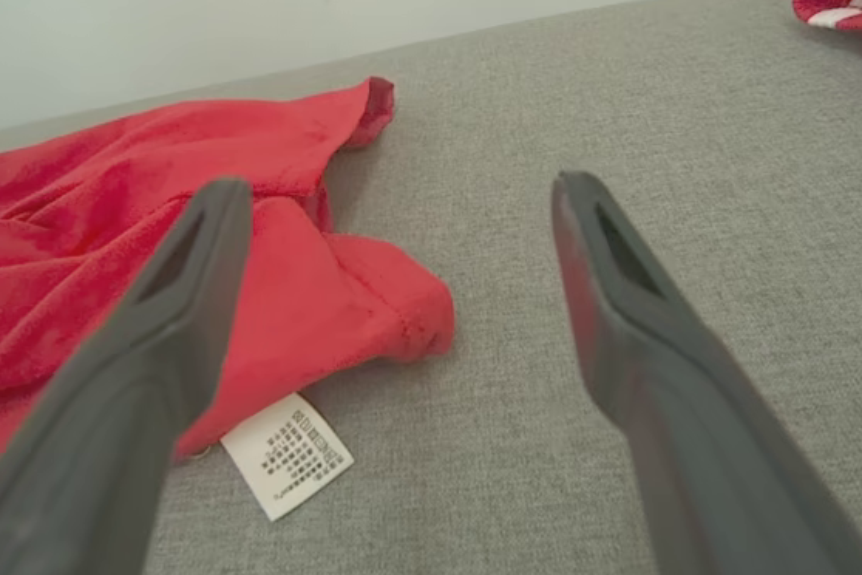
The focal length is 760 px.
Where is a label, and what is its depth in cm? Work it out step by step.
Location: (288, 455)
Endpoints: (244, 481), (329, 425)
Span in pixels = √((329 − 244)² + (481 − 425)²) = 102 px
Physical span ≈ 2.7 cm
Depth = focal length × physical span ÷ span in pixels = 760 × 2.7 ÷ 102 = 20.1 cm
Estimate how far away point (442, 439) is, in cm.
20.8
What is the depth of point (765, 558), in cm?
6.0
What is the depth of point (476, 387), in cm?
22.0
